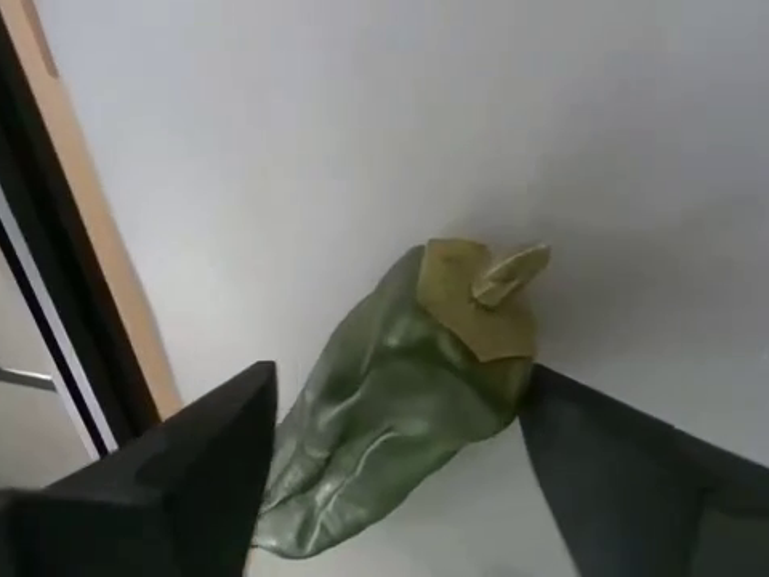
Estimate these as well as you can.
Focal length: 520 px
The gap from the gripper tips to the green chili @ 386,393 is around 0.6 inches.
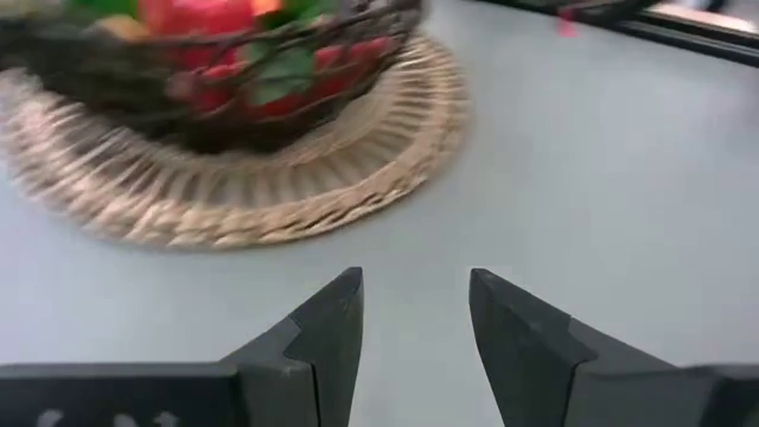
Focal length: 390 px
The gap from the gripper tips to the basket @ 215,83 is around 6.1 inches.
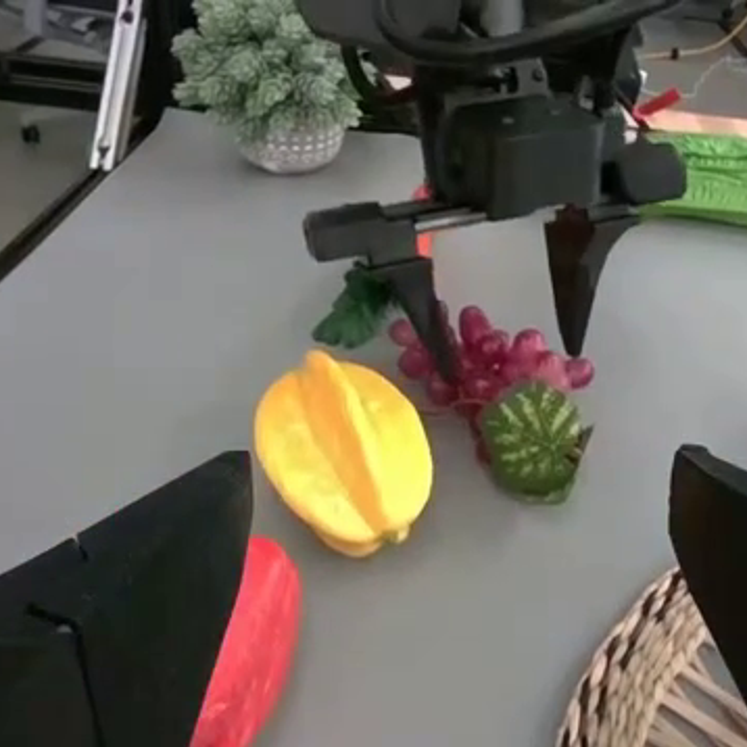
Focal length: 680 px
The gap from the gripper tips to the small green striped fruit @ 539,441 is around 8.3 inches.
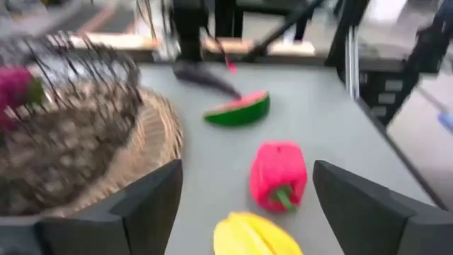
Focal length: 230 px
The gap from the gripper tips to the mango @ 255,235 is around 5.1 inches.
